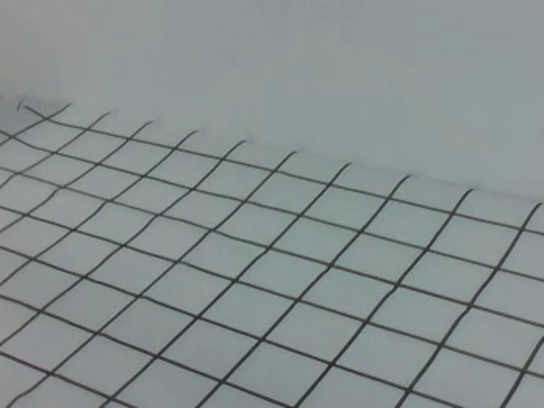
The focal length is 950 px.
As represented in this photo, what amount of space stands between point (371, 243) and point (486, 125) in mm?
116

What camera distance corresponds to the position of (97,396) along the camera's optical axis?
56.7cm

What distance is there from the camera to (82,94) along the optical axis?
0.86 metres

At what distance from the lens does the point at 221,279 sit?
25.80 inches

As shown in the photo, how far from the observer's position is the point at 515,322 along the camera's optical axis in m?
0.60

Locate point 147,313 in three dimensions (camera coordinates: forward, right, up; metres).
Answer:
(0.631, -0.083, -0.073)

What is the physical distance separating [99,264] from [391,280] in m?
0.21

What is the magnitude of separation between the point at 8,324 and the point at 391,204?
29.1cm

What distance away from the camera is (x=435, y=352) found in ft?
1.92

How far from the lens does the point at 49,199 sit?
0.77 m

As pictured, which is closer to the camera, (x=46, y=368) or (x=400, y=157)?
(x=46, y=368)

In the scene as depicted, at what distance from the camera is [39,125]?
870 millimetres

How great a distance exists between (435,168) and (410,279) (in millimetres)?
113

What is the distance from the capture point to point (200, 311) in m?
0.63

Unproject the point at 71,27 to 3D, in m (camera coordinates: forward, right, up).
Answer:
(0.813, -0.169, 0.148)

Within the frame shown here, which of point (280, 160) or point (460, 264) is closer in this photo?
point (460, 264)

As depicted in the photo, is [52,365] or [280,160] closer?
[52,365]

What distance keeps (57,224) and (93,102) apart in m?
0.17

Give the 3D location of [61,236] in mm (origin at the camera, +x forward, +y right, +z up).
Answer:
(719, -159, -25)

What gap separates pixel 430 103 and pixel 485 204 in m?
0.09

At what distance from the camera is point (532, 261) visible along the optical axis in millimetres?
650
